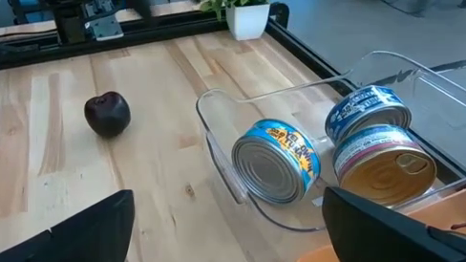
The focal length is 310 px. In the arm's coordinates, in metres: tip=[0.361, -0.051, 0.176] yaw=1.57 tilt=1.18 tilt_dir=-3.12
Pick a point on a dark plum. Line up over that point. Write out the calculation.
Dark plum: pixel (108, 114)
Going straight down, the gripper lands: below the image
Offset right in the image ≈ -0.140 m
Offset up in the image ≈ 0.242 m
Image right, in the arm's axes = (cos(yaw), sin(yaw)) = (cos(1.57), sin(1.57)) = (0.001, 1.000)
Image up, in the arm's axes = (-sin(yaw), cos(yaw)) = (-1.000, 0.001)
Move = offset right * image right + offset up * image up = -0.140 * (0.001, 1.000) + 0.242 * (-1.000, 0.001) = (-0.242, -0.140) m
New position = tip + move = (0.361, -0.051) + (-0.242, -0.140) = (0.119, -0.191) m
Distance to move = sqrt((-0.242)^2 + (-0.140)^2) = 0.280 m
Lined up before moving (within 0.02 m)? 0.280 >= 0.02, so no
